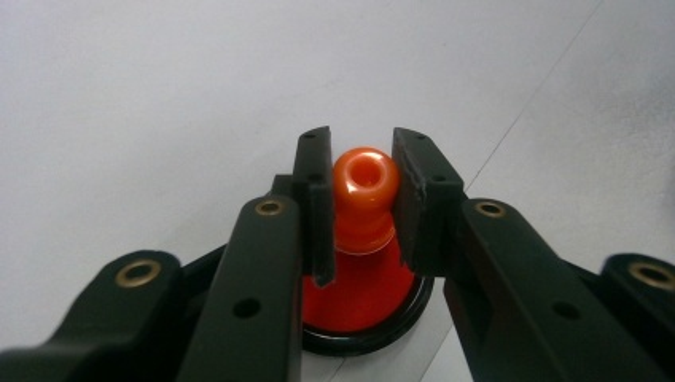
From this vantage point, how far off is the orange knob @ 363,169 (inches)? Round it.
approx. 4 in
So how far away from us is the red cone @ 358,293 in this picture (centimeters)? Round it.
approx. 11 cm
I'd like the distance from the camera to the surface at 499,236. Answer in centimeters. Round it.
approx. 6 cm
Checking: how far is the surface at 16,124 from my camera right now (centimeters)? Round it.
approx. 15 cm
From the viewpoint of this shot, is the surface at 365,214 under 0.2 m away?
yes
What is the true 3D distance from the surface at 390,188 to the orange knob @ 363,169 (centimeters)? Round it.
approx. 1 cm
